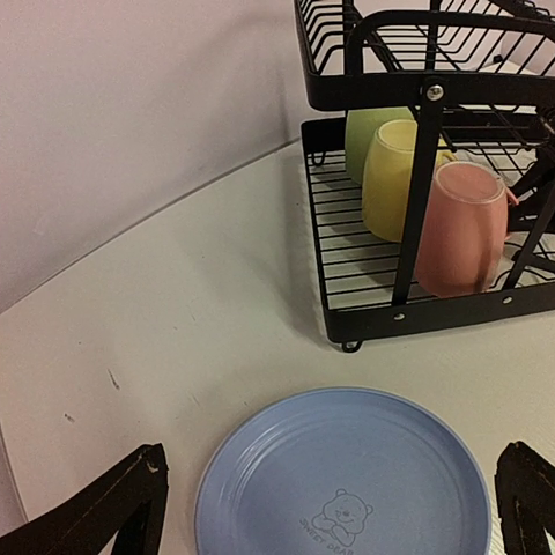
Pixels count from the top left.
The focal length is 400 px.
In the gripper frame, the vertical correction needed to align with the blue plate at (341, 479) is 0.162 metres down.
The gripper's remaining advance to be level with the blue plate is 0.110 metres.
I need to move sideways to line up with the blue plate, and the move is 0.006 metres to the right.
